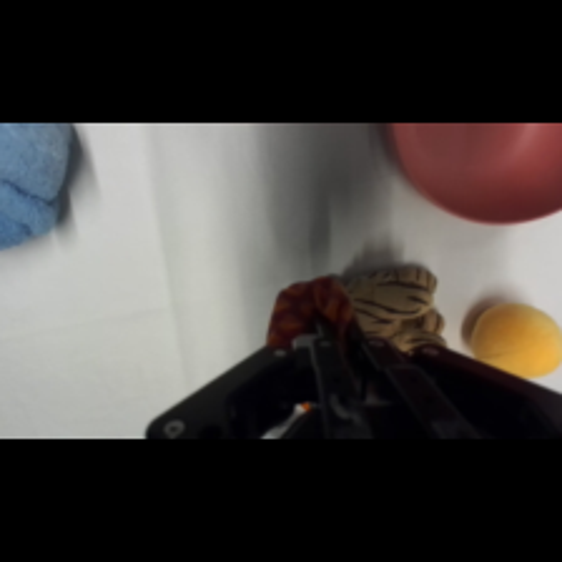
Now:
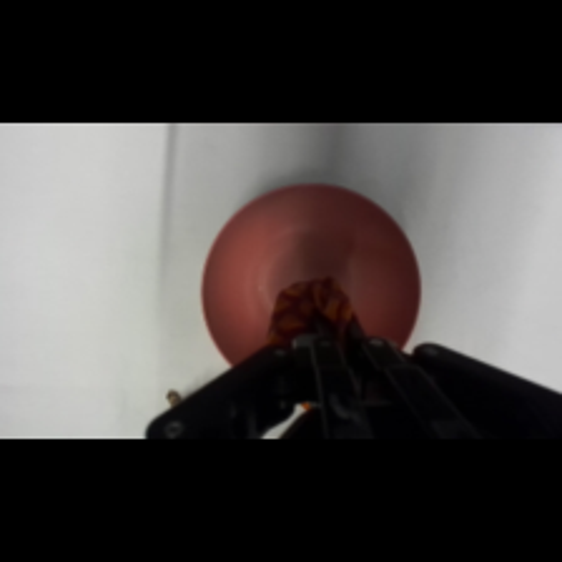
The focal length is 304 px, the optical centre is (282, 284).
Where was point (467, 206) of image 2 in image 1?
out of view
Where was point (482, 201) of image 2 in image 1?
out of view
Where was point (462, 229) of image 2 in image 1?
out of view
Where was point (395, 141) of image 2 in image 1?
out of view
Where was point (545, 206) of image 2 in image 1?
out of view
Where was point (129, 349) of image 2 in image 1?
[275, 241]
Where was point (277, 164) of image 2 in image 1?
out of view
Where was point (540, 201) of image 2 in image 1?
out of view
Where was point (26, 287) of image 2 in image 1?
[154, 196]
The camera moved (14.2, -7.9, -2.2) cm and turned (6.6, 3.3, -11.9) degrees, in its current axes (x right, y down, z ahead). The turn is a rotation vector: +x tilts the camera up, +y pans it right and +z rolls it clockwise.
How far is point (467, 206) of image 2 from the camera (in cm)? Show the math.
Same point in image 1: out of view, so can't triangulate
Depth ≈ 28.3 cm
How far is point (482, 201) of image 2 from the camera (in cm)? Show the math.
Same point in image 1: out of view, so can't triangulate
Depth ≈ 28.2 cm
